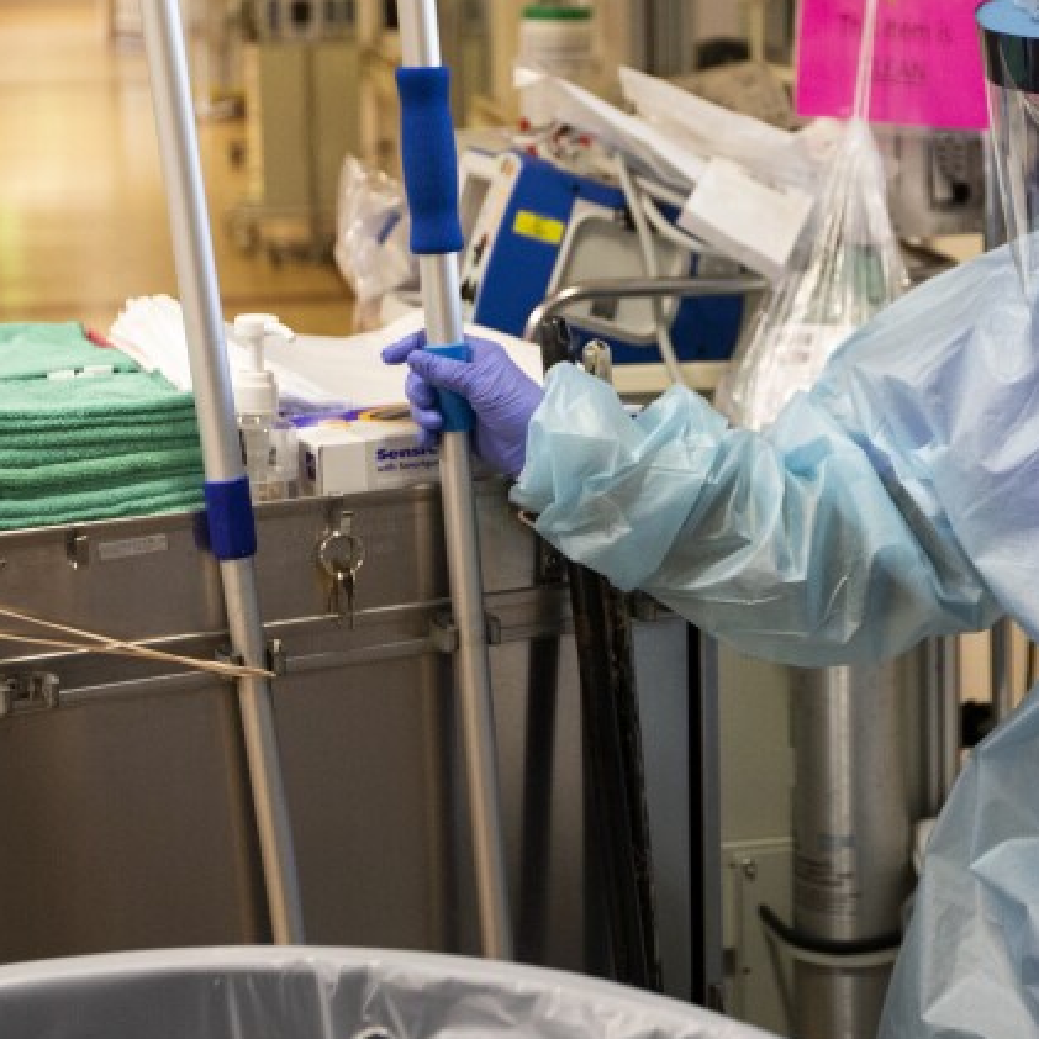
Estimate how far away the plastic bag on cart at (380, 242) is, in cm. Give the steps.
Endpoints: (350, 156), (379, 326)
Real size ≈ 20.8 cm
Apparent size = sqrt((379 - 350)^2 + (326 - 156)^2) = 172 px
Focal length ≈ 2480 px
Depth = focal length * real size / apparent size = 2480 * 20.8 / 172 = 299.9 cm
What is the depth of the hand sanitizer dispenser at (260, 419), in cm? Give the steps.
Endpoints: (257, 314), (273, 501)
Real size ≈ 13.8 cm
Apparent size = sqrt((273 - 257)^2 + (501 - 314)^2) = 188 px
Depth = focal length * real size / apparent size = 2480 * 13.8 / 188 = 182.0 cm
